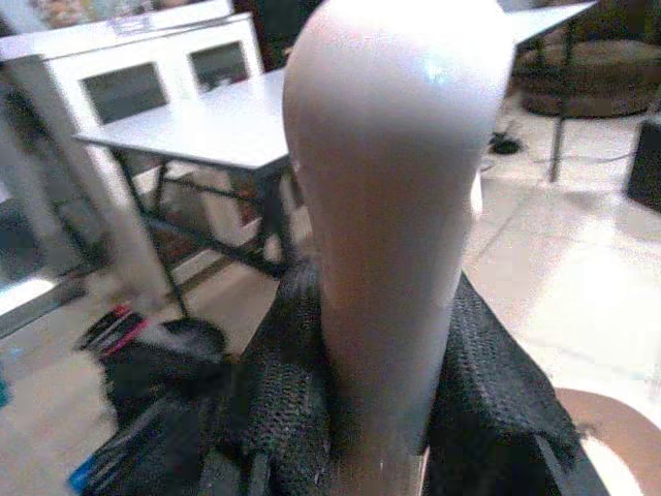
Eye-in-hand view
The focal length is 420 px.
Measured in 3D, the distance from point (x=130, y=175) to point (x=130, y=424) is 0.56m.
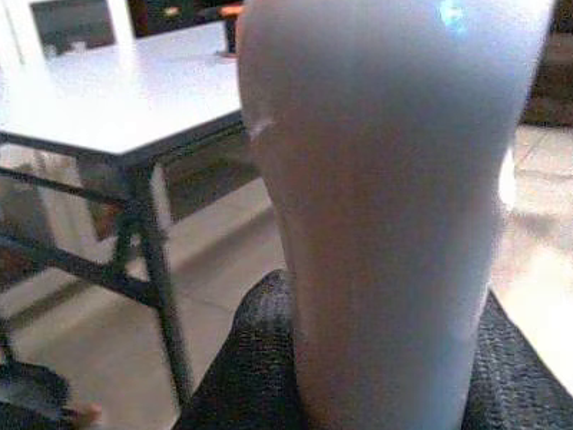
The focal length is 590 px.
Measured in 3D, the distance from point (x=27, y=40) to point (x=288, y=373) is 1.57m.
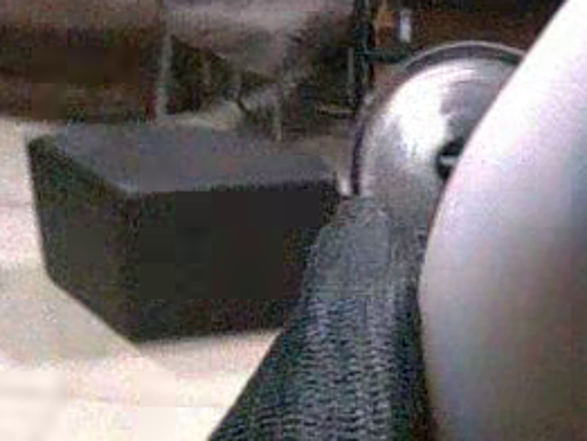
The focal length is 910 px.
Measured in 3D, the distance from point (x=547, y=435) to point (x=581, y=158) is 0.02m.
